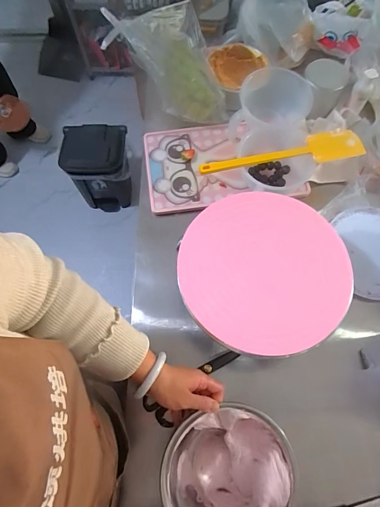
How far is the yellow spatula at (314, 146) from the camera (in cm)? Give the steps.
Edge pixels: (199, 170), (360, 141)
True span: about 32.4 cm
Span in the image = sqrt((360 - 199)^2 + (170 - 141)^2) = 164 px
Focal length: about 330 px
Distance from the camera = focal length * true span / span in the image = 330 * 32.4 / 164 = 65.2 cm
